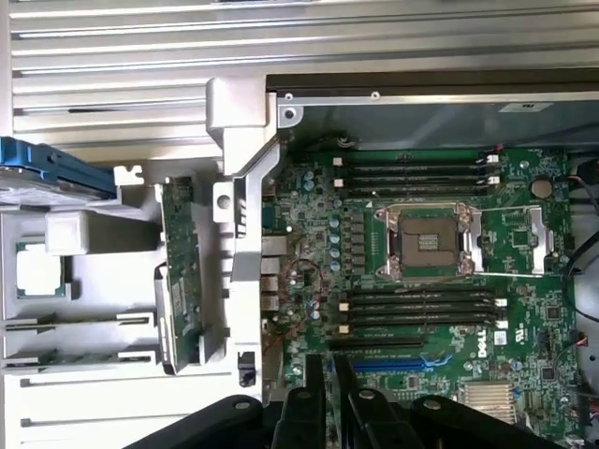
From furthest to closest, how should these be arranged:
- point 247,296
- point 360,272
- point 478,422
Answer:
point 360,272 > point 247,296 > point 478,422

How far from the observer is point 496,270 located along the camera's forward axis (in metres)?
0.359

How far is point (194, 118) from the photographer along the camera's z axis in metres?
0.384

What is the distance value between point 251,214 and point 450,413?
15.6 cm

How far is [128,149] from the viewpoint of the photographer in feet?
1.255

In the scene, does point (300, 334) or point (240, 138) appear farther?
point (300, 334)

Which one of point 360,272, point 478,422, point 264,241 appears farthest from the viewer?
point 360,272

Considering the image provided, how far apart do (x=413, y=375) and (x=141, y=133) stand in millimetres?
368

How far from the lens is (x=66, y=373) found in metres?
0.374

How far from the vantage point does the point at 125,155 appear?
15.04 inches

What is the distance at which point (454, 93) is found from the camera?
0.210 m

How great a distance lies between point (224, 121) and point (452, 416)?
18.1 cm

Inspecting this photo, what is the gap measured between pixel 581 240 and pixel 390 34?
28.5 centimetres

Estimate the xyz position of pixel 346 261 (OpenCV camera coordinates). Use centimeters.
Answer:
(4.6, 3.2, 35.8)

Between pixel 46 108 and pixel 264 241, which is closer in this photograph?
pixel 264 241

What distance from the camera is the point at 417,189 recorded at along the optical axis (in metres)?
0.360

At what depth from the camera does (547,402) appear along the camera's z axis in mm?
353

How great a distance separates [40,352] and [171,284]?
181mm

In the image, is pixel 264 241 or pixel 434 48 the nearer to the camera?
pixel 264 241

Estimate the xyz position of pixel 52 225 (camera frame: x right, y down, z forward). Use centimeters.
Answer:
(-15.8, -0.2, 23.4)

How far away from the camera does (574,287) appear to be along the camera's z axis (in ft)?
1.206

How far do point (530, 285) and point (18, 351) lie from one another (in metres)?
0.512

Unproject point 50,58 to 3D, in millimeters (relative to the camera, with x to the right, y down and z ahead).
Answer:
(-264, -181, 387)
